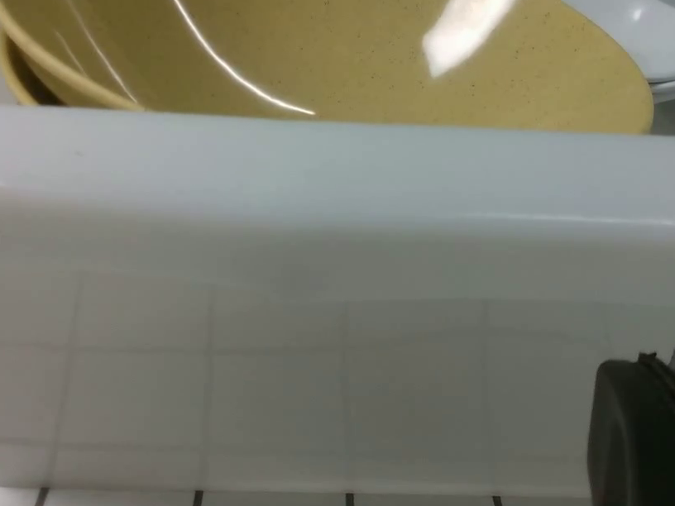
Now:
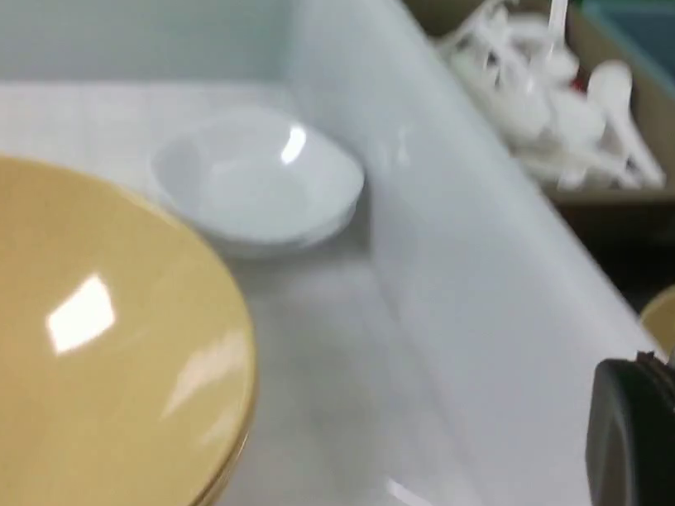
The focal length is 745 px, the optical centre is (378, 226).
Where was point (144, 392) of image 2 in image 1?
[516, 126]
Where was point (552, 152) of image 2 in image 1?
out of view
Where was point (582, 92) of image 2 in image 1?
out of view
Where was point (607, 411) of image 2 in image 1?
on the gripper
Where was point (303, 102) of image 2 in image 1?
out of view
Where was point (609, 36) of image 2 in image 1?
out of view
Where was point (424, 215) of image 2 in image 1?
out of view
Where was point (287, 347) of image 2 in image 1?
hidden
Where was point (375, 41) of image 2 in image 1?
out of view
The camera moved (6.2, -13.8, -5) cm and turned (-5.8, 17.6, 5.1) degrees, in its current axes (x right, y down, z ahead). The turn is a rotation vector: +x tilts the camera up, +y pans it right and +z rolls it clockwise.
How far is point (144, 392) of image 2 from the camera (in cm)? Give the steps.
Same point in image 1: (516, 126)
Lens distortion: small
With the camera's turn undone = (516, 126) rotated by (5.8, -17.6, -5.1) degrees = (273, 47)
Parallax in y = 47 - 392 = -345 px
Pixels from centre = 47 - 226 = -179 px
Depth = (focal length × move down - pixels from centre × move ahead) / parallax = (745 × (-13.8) - (-179) × (-5)) / (-345) = (-10281 - 895) / (-345) = -11176 / (-345) = 32.4 cm
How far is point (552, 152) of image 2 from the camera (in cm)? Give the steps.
Same point in image 1: out of view, so can't triangulate
Estimated depth ≈ 58.7 cm
